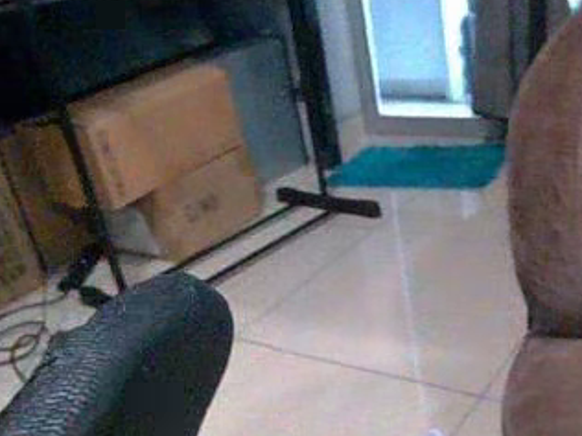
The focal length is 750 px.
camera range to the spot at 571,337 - 27.0 in
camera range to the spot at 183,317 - 3.5 in
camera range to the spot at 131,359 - 2.8 in
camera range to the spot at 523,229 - 26.1 in
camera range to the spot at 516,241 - 26.7 in
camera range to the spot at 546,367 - 26.0 in
